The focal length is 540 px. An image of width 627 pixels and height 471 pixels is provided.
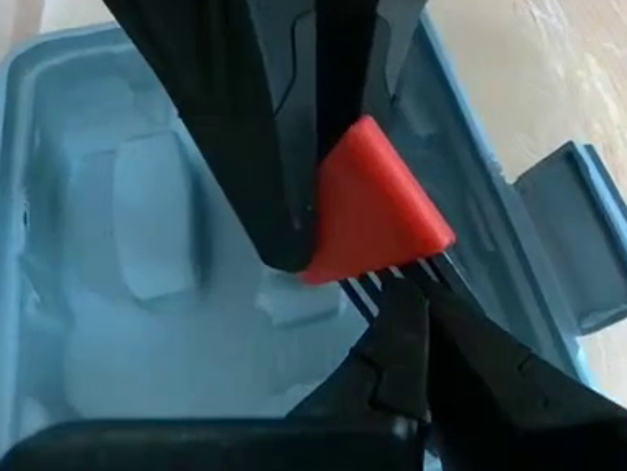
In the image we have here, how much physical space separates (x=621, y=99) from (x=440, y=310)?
0.384ft

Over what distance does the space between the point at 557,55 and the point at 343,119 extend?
4.20 inches

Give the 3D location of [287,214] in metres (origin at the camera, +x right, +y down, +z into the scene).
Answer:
(-0.005, -0.004, 0.100)

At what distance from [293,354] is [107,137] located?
3.27 inches

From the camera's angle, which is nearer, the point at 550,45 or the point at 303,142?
the point at 303,142

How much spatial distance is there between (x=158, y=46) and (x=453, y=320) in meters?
0.06

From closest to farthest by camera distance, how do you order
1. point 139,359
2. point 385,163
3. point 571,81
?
point 385,163 → point 139,359 → point 571,81

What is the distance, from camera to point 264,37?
0.271 ft

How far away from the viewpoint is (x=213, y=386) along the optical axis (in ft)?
0.42

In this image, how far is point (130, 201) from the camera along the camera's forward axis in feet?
0.48

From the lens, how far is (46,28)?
19.5cm

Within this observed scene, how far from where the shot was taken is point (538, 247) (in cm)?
10.3

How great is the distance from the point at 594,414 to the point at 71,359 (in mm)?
116

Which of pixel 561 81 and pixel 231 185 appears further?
pixel 561 81

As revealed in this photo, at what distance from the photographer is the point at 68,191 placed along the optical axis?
152 mm

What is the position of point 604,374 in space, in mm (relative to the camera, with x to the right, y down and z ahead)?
(71, 34, 123)

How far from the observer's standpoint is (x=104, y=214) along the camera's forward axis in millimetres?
148

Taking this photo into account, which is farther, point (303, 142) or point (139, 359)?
point (139, 359)

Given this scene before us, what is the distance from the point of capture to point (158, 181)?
5.86 inches

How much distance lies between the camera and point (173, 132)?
0.524 ft

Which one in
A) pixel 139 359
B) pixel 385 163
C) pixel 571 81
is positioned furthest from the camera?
pixel 571 81

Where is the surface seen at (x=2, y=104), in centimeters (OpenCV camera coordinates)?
(-7.9, -3.4, 14.6)
